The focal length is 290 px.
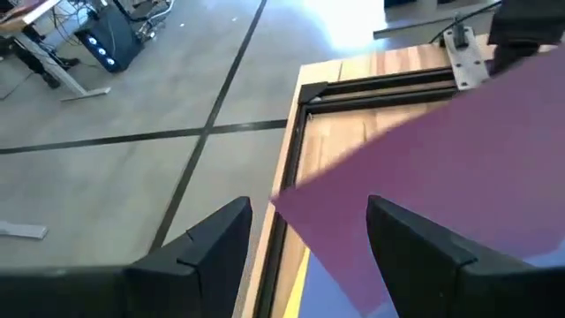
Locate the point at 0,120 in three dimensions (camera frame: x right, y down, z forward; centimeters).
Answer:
(-316.1, -45.5, 315.1)

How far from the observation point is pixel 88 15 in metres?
2.659

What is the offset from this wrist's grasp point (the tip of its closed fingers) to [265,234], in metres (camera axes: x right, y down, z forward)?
(-0.041, 0.097, 0.345)

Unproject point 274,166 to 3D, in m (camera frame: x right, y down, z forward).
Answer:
(-0.058, 0.027, 1.555)

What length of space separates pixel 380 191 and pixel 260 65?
2.233 metres

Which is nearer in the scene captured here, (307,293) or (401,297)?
(401,297)

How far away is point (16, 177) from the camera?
2.304 metres

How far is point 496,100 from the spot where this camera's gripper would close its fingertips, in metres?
0.128

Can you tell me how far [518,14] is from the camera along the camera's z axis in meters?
0.396

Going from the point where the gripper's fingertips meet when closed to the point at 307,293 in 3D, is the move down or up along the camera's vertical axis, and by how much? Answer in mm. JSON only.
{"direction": "down", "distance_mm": 161}

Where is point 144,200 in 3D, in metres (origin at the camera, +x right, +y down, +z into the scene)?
(-0.825, 0.232, 1.673)

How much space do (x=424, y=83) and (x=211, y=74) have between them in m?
2.102

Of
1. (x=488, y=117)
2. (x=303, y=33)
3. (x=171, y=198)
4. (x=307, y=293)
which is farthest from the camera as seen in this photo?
(x=303, y=33)

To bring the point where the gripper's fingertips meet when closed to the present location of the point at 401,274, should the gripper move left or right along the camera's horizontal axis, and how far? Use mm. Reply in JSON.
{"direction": "right", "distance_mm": 23}

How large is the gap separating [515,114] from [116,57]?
341.4 cm

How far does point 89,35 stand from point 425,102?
314.1cm

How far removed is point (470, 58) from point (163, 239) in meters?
1.460

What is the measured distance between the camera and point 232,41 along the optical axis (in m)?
2.625

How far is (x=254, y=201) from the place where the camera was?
144.8 cm

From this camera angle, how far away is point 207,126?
6.367 feet

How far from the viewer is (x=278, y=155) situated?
1598 millimetres

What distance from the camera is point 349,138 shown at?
535 millimetres

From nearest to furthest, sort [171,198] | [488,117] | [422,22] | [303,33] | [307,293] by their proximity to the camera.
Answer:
[488,117] → [307,293] → [171,198] → [422,22] → [303,33]

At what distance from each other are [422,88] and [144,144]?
77.20 inches

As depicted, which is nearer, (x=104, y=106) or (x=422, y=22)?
(x=422, y=22)

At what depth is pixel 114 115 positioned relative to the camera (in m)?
2.461
